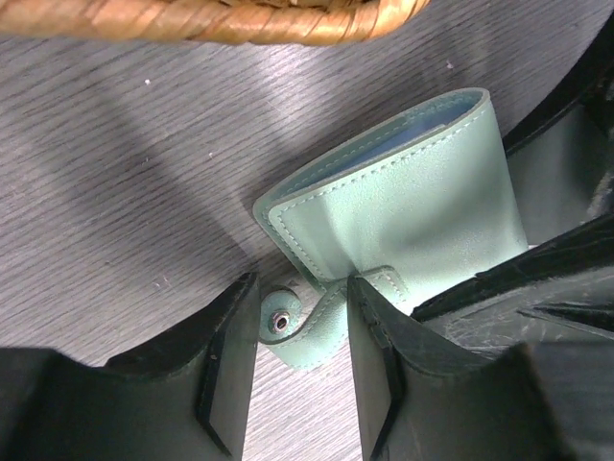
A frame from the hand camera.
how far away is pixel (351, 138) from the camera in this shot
14.1 cm from the camera.
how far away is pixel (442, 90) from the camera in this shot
14.6 cm from the camera.
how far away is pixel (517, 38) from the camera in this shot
14.9 cm from the camera.
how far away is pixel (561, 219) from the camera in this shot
15.0 cm from the camera.
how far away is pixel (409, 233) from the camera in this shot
13.2 cm from the camera.
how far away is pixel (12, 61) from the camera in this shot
9.5 cm from the camera.
